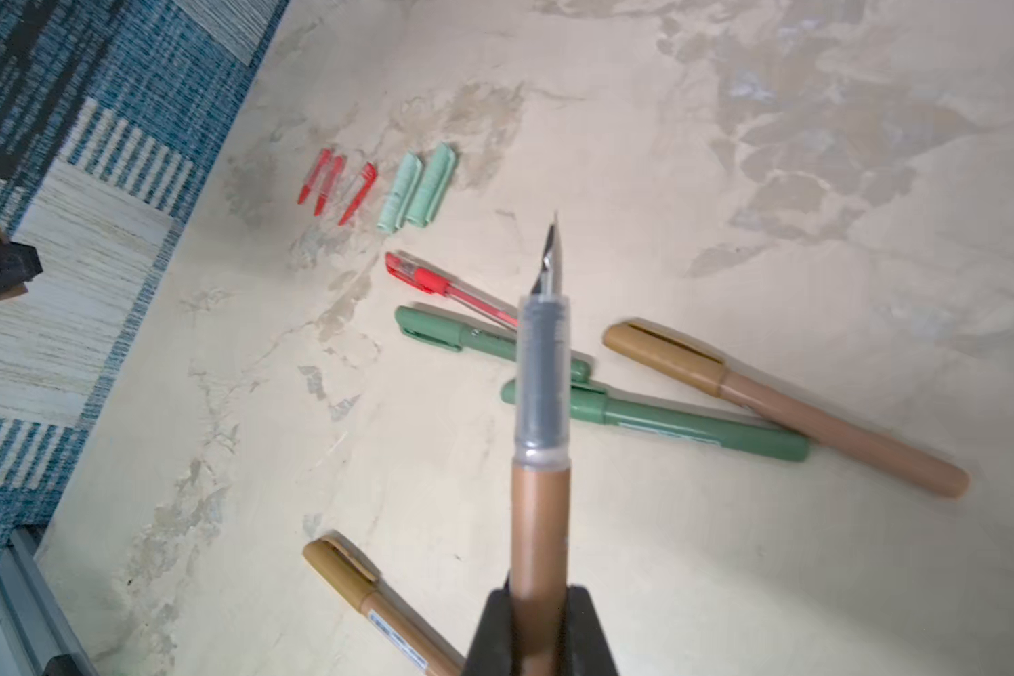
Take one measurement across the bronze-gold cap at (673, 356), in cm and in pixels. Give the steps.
True span ≈ 5.5 cm
Opposite edges: (609, 327), (722, 379)
Span in the image = √((722 - 609)² + (379 - 327)²) = 124 px
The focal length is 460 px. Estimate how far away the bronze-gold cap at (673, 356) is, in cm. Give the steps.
Depth = focal length × true span / span in the image = 460 × 5.5 / 124 = 20.4 cm
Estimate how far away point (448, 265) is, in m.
0.298
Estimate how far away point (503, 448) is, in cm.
24.0
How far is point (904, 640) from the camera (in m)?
0.150
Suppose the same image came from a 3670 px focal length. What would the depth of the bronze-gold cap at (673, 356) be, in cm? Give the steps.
Depth = focal length × true span / span in the image = 3670 × 5.5 / 124 = 162.8 cm
